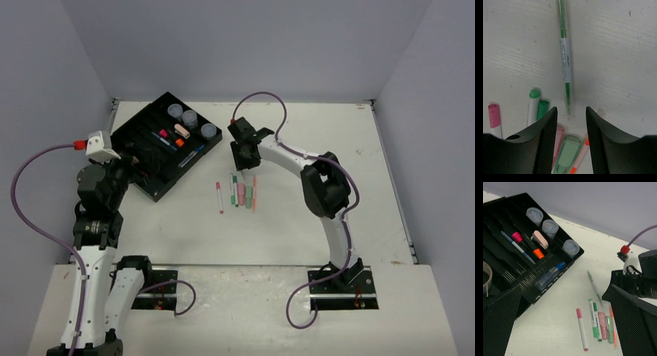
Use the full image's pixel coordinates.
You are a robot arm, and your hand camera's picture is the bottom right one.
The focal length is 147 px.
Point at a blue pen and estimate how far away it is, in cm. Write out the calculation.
Position in the image: (517, 247)
Edge pixels: (501, 231), (534, 263)
Apparent size = √((534 - 501)² + (263 - 231)²) = 46 px
Actual size ≈ 15.2 cm
Distance from the camera = focal length × actual size / apparent size = 147 × 15.2 / 46 = 48.6 cm
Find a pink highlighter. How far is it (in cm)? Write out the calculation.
Position in the image: (603, 325)
Edge pixels: (601, 312), (605, 339)
Apparent size = √((605 - 601)² + (339 - 312)²) = 27 px
Actual size ≈ 8.5 cm
Distance from the camera = focal length × actual size / apparent size = 147 × 8.5 / 27 = 46.3 cm
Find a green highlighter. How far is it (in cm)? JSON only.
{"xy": [609, 329], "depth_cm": 48.0}
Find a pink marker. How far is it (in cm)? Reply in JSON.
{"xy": [517, 237], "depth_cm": 48.0}
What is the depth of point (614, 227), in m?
0.75
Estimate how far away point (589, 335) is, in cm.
45.0
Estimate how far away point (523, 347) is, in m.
0.36
